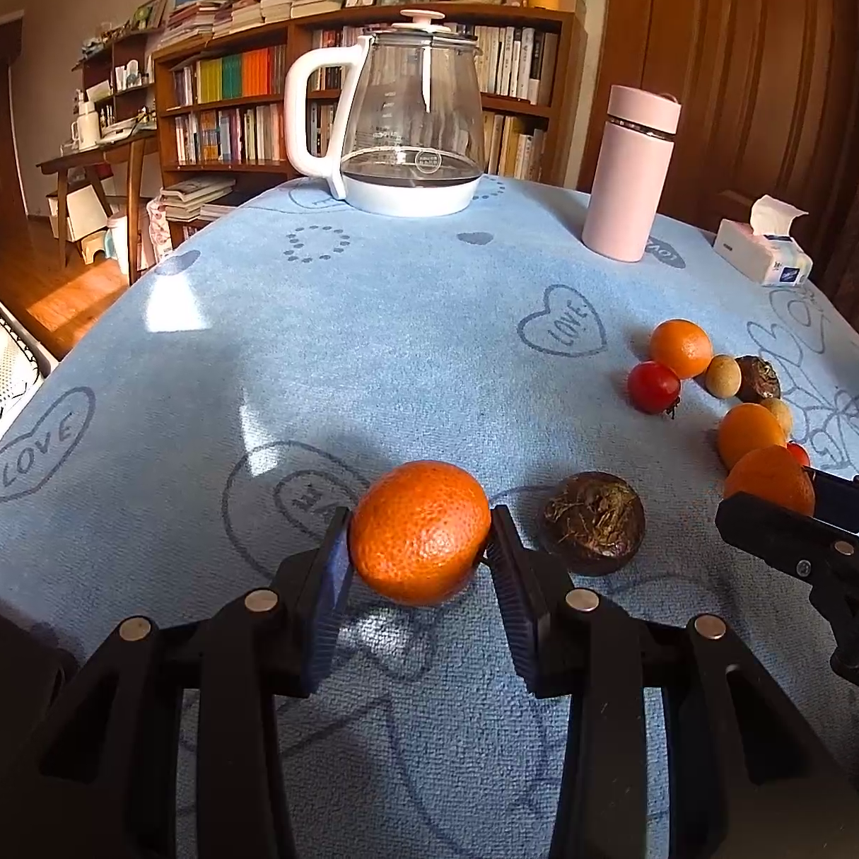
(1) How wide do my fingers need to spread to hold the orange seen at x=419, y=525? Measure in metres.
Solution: 0.032 metres
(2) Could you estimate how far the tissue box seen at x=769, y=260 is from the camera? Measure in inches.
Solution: 14.1 inches
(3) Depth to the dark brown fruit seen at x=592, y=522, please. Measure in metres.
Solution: 0.139 metres
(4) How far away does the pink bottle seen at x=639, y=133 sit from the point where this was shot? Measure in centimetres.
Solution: 27.7 centimetres
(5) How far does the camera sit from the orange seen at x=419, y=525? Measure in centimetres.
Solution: 9.9 centimetres
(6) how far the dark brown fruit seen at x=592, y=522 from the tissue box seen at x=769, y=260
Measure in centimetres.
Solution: 45.3 centimetres
